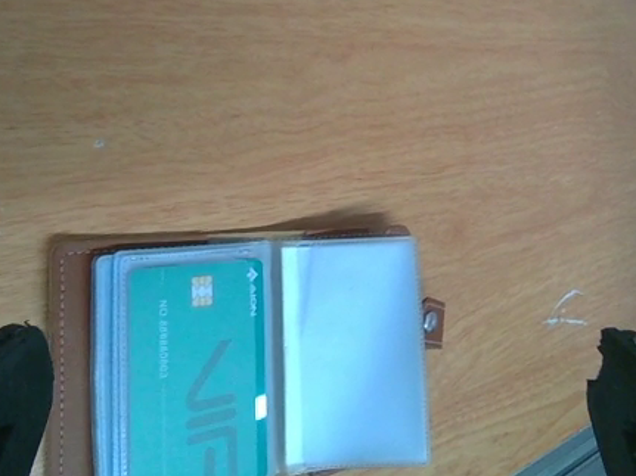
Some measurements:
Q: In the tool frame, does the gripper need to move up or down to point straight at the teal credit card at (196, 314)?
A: Down.
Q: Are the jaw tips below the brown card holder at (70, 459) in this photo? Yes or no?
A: No.
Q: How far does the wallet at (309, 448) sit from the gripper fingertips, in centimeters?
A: 15.8 centimeters.
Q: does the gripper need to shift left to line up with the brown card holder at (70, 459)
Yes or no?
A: Yes.
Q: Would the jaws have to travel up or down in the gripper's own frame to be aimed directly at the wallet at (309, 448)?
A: Down.
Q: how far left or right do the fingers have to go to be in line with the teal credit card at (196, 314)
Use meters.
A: Left: 0.045 meters.
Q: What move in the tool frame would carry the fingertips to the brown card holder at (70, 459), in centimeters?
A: Left: 8.2 centimeters, down: 10.0 centimeters, forward: 5.3 centimeters.
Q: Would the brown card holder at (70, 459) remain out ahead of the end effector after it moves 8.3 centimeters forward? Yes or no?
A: No.
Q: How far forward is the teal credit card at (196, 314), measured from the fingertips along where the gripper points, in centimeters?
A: 9.2 centimeters.
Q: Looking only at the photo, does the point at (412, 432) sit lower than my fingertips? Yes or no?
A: Yes.
